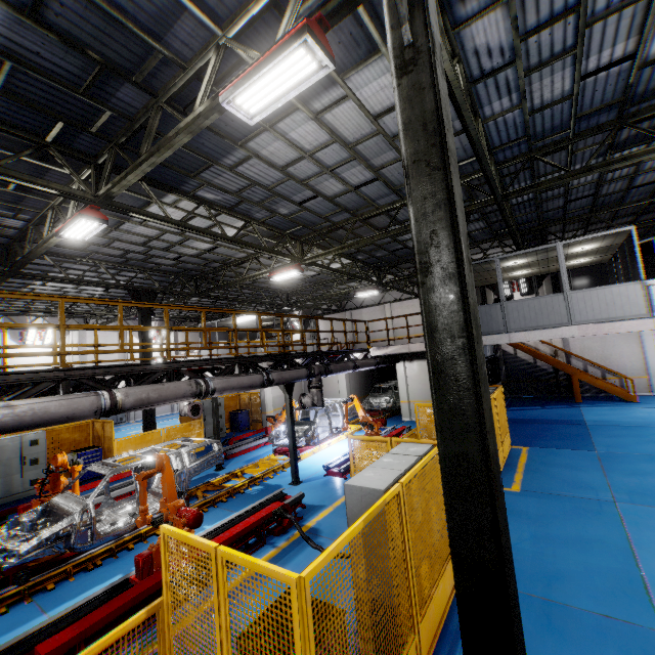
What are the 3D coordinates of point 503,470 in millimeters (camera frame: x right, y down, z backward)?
(5351, 4353, -9984)

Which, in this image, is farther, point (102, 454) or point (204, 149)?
point (102, 454)

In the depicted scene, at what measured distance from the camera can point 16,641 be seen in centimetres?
461

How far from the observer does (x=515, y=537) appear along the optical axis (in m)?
6.53

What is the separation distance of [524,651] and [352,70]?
826cm

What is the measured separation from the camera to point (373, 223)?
1343 cm

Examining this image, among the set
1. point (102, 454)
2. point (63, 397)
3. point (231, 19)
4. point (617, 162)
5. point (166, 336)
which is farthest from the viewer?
point (102, 454)

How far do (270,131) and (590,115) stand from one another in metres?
7.77

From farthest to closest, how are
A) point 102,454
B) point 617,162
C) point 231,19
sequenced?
1. point 102,454
2. point 617,162
3. point 231,19

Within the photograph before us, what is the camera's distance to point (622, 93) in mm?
7395

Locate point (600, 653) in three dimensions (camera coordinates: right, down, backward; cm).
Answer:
(334, 400, -402)

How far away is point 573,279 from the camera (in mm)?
20906

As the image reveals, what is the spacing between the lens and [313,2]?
4812 millimetres

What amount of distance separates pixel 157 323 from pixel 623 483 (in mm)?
33801

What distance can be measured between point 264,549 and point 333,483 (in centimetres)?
359

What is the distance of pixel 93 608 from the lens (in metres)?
5.31

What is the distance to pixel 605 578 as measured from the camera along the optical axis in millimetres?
5219

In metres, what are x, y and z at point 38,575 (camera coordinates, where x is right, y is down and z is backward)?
(-5.62, 4.82, -6.36)

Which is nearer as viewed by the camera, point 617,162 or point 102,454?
point 617,162

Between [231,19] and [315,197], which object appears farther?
[315,197]

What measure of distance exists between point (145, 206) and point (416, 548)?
11232 millimetres

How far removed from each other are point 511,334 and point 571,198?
5911mm

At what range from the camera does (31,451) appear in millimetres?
11953
